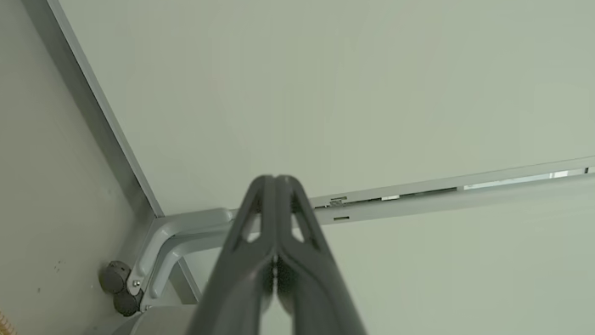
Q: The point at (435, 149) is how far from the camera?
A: Around 836 mm.
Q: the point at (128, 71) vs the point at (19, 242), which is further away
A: The point at (128, 71).
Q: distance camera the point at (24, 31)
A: Around 686 mm.
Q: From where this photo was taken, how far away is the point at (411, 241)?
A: Around 972 mm.
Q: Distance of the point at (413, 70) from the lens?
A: Around 745 mm.
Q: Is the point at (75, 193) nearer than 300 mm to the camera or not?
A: No.
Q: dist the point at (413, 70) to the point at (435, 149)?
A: Around 176 mm.
